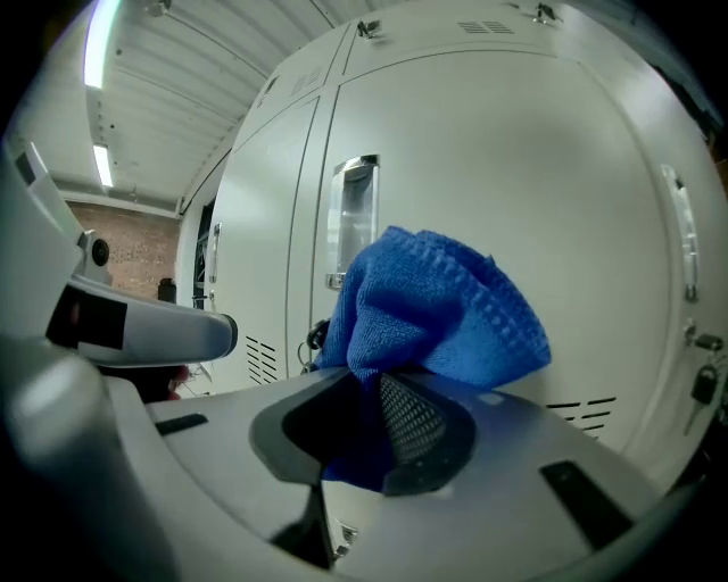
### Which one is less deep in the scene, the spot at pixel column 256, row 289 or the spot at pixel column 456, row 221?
The spot at pixel column 456, row 221

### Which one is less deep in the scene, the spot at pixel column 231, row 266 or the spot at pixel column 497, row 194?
The spot at pixel column 497, row 194

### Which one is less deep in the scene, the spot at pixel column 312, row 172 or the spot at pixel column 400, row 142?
The spot at pixel column 400, row 142

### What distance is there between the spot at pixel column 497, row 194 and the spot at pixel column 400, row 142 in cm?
7.9 centimetres

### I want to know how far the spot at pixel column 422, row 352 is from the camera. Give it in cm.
9.5 centimetres

